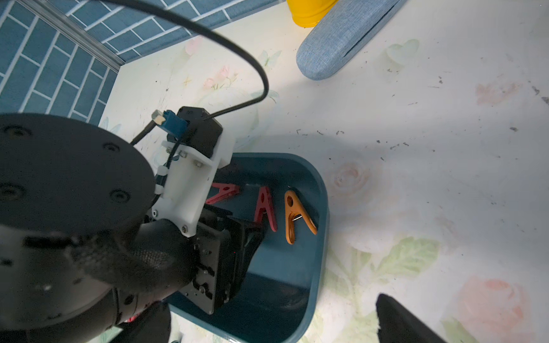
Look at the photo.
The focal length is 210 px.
<question>What distance separates the spot at pixel (482, 238) from the camera? (in cm) Leave out the unit.</question>
<answer>18.6</answer>
<question>For my depth test, please say which of the spot at pixel (520, 192) and the spot at pixel (71, 73) is the farther object.</question>
<answer>spot at pixel (71, 73)</answer>
<question>Could you estimate how far the spot at pixel (501, 105) is from the camera? (in cm) Leave out the unit.</question>
<answer>21.4</answer>
<question>Depth of the spot at pixel (322, 326) from the viewer? (in cm) Leave out the unit.</question>
<answer>21.1</answer>
